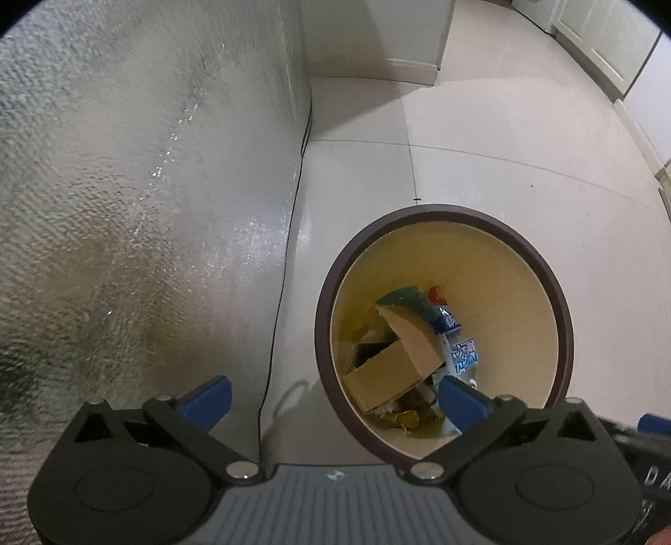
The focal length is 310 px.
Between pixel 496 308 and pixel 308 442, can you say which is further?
pixel 308 442

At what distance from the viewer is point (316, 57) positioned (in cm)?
65.8

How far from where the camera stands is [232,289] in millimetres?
311

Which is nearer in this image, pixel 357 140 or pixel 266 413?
pixel 266 413

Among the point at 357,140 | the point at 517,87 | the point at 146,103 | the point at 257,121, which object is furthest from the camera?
the point at 517,87

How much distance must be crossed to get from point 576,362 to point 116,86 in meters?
0.740

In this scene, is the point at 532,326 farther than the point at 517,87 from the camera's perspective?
No

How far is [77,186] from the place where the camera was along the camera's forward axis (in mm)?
96

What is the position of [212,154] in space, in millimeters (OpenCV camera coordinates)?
(-105, -131, 233)

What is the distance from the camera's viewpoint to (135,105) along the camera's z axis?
0.122 m

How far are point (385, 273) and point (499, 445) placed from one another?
10.92 inches

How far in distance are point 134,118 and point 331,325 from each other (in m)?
0.205

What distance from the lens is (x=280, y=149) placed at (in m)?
0.439

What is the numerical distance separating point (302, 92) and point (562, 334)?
63.8 centimetres

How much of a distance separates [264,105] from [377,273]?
26.4 cm

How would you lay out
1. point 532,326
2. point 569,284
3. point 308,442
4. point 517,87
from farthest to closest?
1. point 517,87
2. point 569,284
3. point 308,442
4. point 532,326

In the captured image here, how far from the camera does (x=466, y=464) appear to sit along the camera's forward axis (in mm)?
61

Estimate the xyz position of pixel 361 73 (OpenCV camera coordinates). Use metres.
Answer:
(0.078, -0.663, 0.708)

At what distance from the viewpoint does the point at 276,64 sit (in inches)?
13.70

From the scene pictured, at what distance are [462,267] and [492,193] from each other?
1.271ft

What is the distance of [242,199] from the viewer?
0.318m

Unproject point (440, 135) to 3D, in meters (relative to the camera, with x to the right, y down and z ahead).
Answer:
(0.259, -0.416, 0.650)

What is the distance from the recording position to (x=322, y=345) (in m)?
0.240
